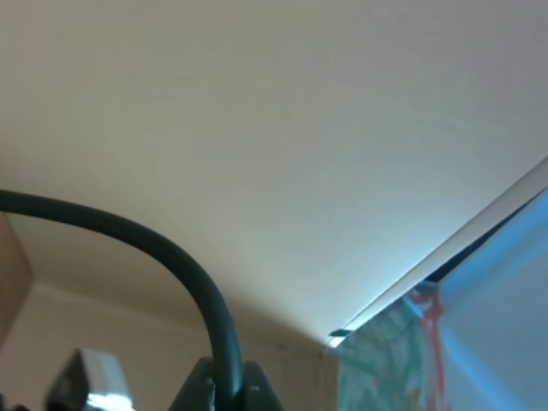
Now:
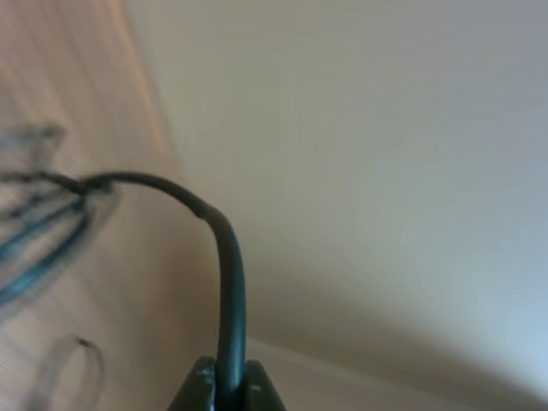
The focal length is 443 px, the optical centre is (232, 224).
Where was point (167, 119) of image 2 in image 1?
out of view
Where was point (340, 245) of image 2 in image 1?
[127, 194]
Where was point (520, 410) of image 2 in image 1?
[284, 342]
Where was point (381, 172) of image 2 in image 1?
[156, 125]
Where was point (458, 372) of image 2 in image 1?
[237, 312]
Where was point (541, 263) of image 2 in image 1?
[287, 217]
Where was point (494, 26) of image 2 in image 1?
[234, 4]
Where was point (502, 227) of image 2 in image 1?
[257, 185]
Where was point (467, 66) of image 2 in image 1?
[217, 36]
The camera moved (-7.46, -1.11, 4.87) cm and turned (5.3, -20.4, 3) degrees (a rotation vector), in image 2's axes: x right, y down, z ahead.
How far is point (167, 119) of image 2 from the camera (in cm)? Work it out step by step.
In image 1: out of view, so can't triangulate
Depth ≈ 59.7 cm
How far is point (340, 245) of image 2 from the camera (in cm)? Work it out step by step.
In image 1: (127, 194)
Lens distortion: small
With the camera's turn undone = (127, 194) rotated by (-5.3, 20.4, -3) degrees = (287, 237)
Shift in x = 287 − 340 = -53 px
Pixels from centre = 287 − 232 = 55 px
Depth = (focal length × move right − pixels from centre × move ahead) ÷ shift = (443 × (-7.46) − 55 × 4.87) ÷ (-53) = (-3304.78 − 267.85) ÷ (-53) = -3572.63 ÷ (-53) = 67.4 cm
